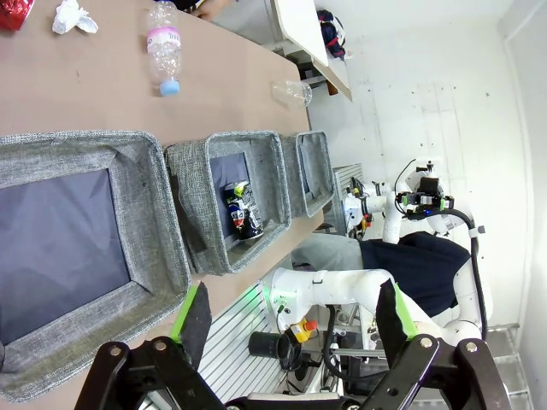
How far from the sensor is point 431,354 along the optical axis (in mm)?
87

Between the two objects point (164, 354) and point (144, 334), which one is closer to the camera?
point (164, 354)

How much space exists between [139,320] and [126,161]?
0.675 feet

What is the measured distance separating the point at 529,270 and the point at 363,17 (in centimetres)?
356.9

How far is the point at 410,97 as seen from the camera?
3117mm

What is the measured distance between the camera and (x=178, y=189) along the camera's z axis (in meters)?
0.454

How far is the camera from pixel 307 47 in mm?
1262

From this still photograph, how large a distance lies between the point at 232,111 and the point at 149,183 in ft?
1.106

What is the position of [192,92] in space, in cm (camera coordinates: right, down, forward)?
(-15.7, -22.2, 54.2)

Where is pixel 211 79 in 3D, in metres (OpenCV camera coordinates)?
(-0.135, -0.272, 0.599)

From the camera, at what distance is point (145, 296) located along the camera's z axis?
39.5cm

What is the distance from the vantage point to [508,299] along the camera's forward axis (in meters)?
3.025

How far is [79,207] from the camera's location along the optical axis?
0.325m

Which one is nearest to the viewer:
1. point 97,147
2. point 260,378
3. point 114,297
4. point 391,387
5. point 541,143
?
point 391,387

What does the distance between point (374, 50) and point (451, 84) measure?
0.967m

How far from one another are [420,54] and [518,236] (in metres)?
2.393

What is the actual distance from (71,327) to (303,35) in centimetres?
138.6

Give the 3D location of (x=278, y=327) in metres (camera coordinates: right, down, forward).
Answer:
(0.007, 0.401, 1.015)

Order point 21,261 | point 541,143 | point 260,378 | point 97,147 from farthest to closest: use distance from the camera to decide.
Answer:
point 541,143
point 260,378
point 97,147
point 21,261

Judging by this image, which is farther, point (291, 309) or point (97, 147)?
point (291, 309)

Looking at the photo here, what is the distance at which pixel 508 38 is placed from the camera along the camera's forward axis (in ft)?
7.654

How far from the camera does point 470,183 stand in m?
3.025

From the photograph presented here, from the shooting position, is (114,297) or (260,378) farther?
(260,378)
